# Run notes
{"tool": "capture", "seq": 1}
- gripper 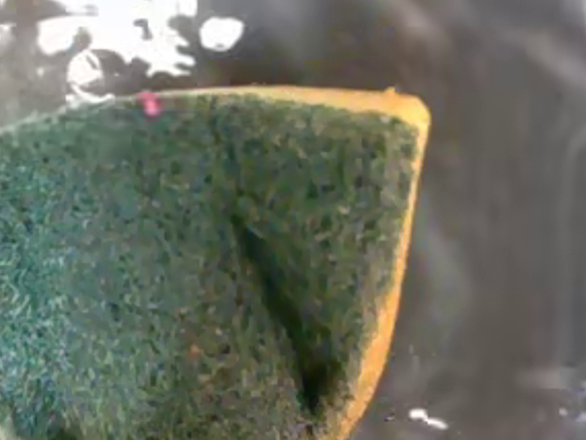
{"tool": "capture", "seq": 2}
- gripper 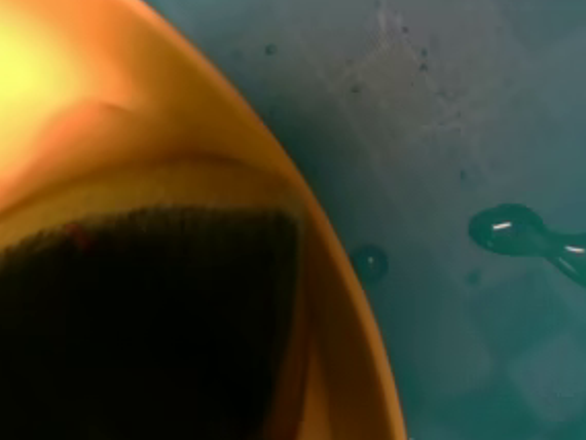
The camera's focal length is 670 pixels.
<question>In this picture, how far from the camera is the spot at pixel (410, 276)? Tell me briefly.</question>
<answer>Maybe 10.6 cm.</answer>
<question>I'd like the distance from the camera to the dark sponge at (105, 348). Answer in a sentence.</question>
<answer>The dark sponge at (105, 348) sits about 9.5 cm away.</answer>
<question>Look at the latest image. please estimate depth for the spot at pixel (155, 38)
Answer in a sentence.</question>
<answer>The depth is 9.8 cm.</answer>
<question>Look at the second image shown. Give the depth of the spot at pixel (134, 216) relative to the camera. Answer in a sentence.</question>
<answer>That's 9.5 cm.</answer>
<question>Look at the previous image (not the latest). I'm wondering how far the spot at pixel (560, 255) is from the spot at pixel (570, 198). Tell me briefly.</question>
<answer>About 1.2 cm.</answer>
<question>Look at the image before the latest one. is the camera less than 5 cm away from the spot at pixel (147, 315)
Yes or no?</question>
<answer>No</answer>
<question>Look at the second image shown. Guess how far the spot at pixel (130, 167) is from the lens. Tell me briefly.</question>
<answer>Close to 9.9 cm.</answer>
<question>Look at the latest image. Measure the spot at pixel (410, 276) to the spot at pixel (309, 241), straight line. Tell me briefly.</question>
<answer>About 1.7 cm apart.</answer>
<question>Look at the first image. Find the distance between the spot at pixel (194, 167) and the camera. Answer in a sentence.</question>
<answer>It's 8.5 cm away.</answer>
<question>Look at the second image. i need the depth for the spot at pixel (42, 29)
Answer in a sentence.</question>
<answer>It's 9.8 cm away.</answer>
